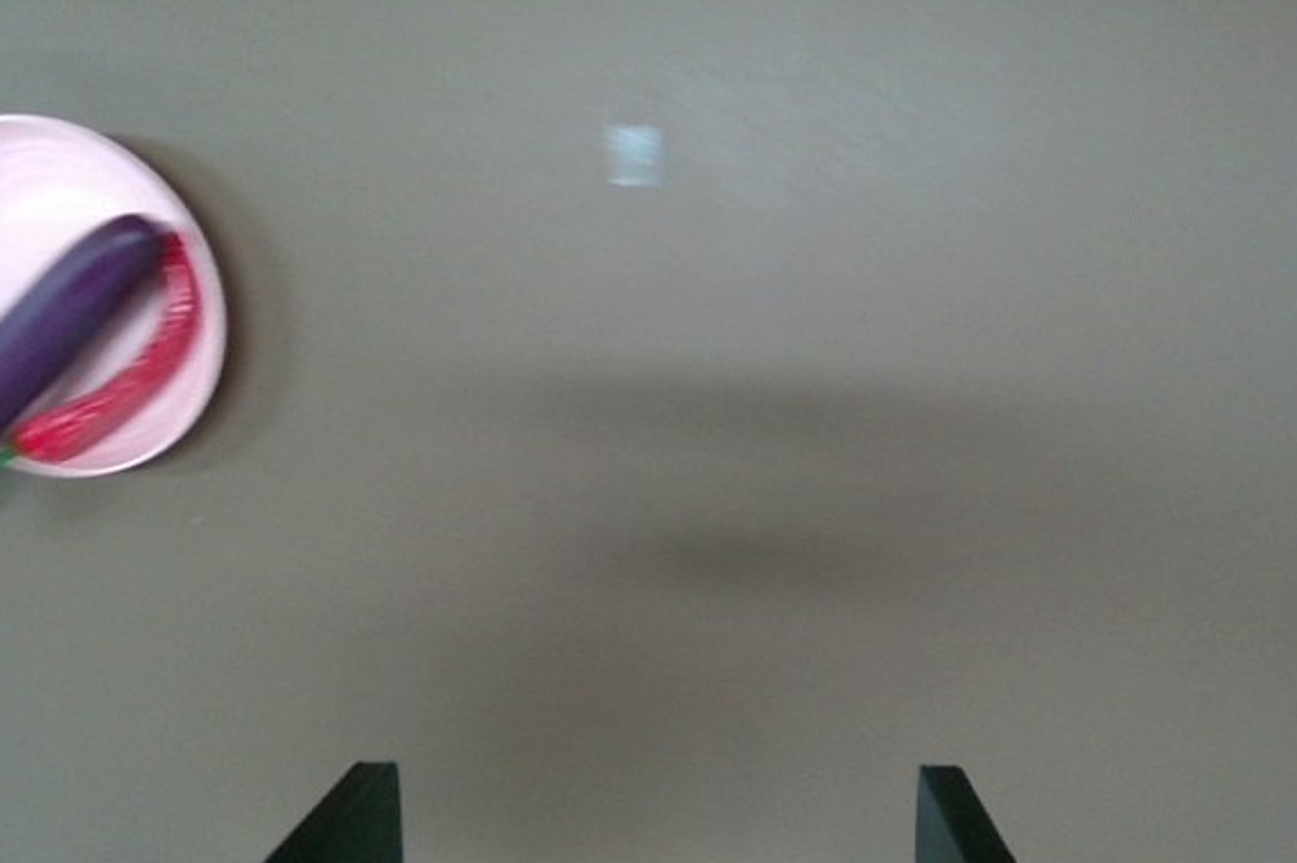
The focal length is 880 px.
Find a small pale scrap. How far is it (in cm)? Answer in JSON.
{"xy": [631, 147], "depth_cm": 46.8}
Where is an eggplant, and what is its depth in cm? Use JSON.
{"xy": [105, 267], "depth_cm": 47.0}
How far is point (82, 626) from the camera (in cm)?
56.2
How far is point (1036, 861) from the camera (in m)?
0.56
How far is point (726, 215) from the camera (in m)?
0.47
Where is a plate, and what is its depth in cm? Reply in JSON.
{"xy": [59, 177], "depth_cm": 48.4}
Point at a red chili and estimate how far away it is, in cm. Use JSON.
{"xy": [59, 432], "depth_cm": 50.3}
